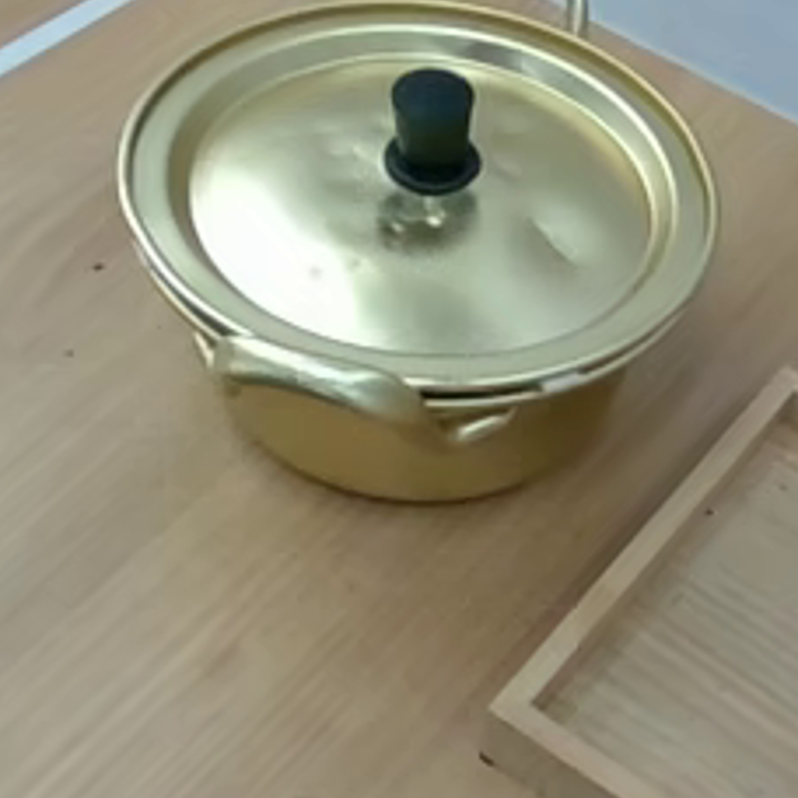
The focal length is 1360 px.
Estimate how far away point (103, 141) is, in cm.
48.8
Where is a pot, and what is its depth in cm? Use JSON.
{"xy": [425, 218], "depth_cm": 37.5}
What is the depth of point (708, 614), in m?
0.392
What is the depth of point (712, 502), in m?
0.409
